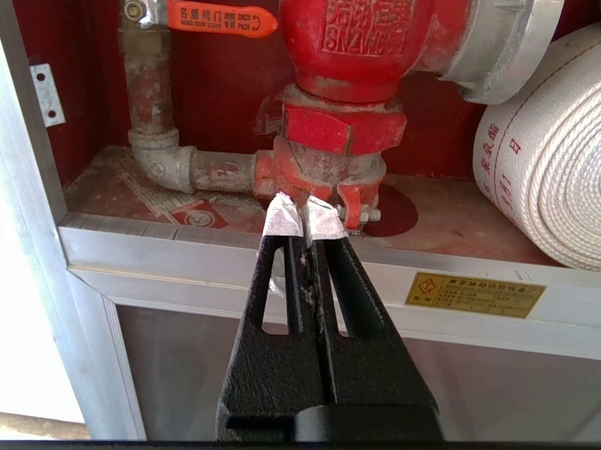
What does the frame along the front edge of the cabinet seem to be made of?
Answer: Silvery metal, perhaps aluminium
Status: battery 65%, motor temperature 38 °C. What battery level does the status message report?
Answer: The battery level is reported as 65%.
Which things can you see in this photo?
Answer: A red valve, metal pipes, an orange lever handle, a rolled white hose, a yellow label and a black gripper in front of a red cabinet with a metal frame.
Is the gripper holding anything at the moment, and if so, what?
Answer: It doesn't appear to be holding anything
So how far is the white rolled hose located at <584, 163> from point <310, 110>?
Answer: 19.0 centimetres
